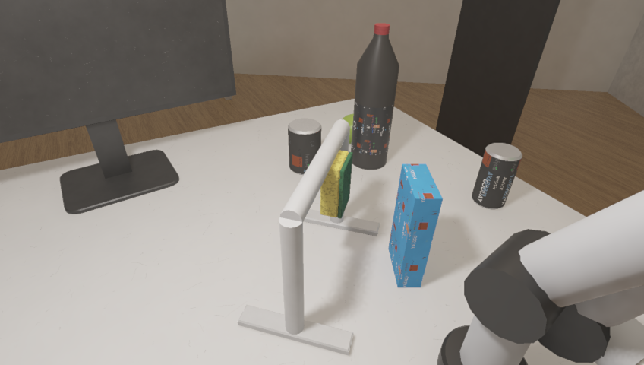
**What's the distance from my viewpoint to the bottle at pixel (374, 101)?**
78.3 cm

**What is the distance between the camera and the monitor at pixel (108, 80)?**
71.5 cm

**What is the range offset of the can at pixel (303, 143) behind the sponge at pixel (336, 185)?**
27.8 cm

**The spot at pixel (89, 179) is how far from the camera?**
80.8 cm

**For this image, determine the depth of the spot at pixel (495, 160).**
70.4 cm

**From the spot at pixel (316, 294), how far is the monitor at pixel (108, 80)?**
55.7 cm

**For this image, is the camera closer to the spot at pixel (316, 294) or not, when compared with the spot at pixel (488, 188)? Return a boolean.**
True

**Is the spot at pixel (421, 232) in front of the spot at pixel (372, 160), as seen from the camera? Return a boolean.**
True

